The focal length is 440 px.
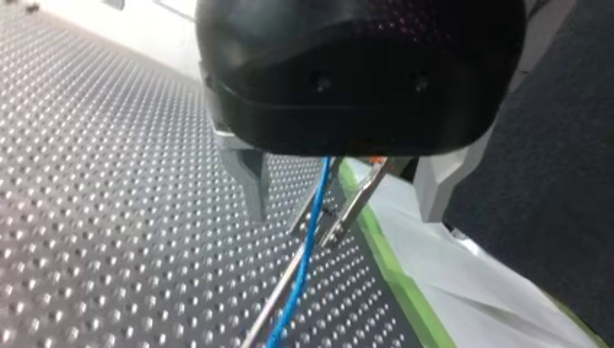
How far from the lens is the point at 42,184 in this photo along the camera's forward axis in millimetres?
343

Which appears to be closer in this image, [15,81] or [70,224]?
[70,224]

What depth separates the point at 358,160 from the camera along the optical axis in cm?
91.7

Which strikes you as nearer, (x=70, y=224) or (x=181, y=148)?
(x=70, y=224)

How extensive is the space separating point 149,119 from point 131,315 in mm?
337

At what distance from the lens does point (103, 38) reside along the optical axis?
0.75 m

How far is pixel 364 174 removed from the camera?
0.84m

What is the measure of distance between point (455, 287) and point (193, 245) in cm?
37.0

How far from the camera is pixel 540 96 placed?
814mm

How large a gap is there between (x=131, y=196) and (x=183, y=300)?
0.417 feet

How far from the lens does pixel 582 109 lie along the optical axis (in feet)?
2.47

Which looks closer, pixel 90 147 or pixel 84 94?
pixel 90 147

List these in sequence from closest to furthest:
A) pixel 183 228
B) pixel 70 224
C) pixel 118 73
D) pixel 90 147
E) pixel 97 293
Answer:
pixel 97 293 → pixel 70 224 → pixel 183 228 → pixel 90 147 → pixel 118 73

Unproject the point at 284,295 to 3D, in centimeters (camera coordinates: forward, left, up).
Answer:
(26.2, 1.6, -6.4)

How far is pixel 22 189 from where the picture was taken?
32.8cm

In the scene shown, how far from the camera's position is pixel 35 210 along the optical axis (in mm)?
315

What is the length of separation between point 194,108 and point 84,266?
0.42 meters

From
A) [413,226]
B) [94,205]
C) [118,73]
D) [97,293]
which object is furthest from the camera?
[413,226]

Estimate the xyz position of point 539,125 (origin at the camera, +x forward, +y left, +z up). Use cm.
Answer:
(81.1, -41.7, 11.4)

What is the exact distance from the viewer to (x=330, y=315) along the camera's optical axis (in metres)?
0.38

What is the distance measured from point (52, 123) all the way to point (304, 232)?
32.3cm

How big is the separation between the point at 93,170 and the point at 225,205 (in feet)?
0.42

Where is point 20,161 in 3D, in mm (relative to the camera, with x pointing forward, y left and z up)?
(357, 236, 21)
